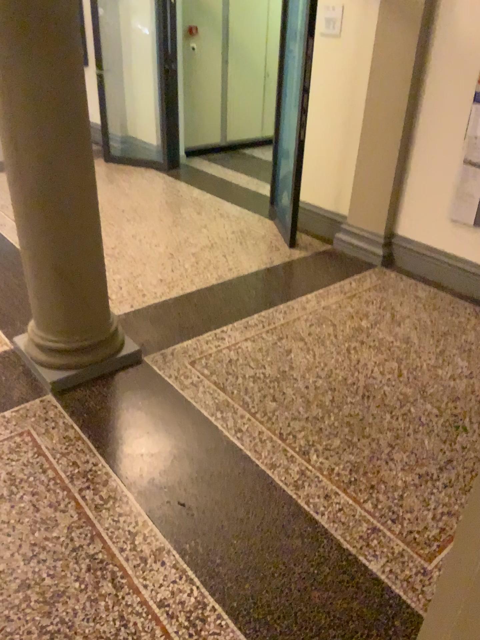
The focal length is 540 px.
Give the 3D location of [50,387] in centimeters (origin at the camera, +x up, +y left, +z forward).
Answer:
(-38, 98, 276)

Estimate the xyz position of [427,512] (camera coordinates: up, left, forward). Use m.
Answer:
(-0.80, -0.76, 2.15)

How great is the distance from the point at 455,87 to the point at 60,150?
2609 millimetres

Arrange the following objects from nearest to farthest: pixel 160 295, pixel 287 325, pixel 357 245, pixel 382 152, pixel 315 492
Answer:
1. pixel 315 492
2. pixel 287 325
3. pixel 160 295
4. pixel 382 152
5. pixel 357 245

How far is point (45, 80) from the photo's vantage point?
7.23 ft

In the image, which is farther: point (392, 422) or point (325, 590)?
point (392, 422)

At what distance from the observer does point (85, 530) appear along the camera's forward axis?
6.68ft

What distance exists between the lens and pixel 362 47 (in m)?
3.93

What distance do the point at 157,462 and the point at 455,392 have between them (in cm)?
159

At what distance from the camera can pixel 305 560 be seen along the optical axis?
1.95m

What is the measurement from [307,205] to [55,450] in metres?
3.32

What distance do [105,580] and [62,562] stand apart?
0.18 metres

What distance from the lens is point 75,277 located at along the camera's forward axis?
2678 mm

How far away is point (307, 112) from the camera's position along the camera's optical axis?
457 cm

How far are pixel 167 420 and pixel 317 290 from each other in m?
1.72

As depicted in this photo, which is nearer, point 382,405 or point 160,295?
point 382,405

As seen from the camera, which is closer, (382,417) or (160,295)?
(382,417)

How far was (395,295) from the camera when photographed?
12.7ft

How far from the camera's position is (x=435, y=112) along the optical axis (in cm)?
370

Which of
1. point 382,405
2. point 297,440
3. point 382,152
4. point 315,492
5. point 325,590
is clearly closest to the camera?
point 325,590

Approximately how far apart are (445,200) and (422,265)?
521 millimetres

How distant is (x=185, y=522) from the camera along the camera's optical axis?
208 cm

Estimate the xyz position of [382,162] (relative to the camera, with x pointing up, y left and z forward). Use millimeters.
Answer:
(1146, -1092, 4074)
